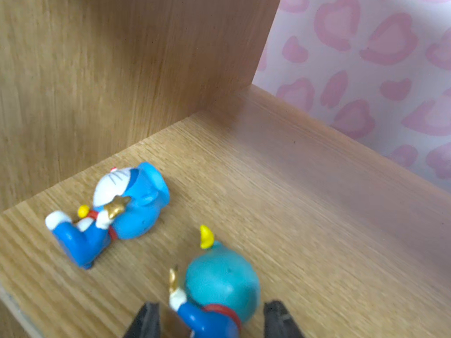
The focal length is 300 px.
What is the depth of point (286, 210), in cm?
17.8
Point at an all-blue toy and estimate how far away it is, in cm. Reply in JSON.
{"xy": [218, 304], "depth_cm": 9.8}
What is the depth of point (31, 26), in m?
0.102
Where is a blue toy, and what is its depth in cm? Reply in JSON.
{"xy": [132, 191], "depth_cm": 12.0}
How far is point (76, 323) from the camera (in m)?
0.105
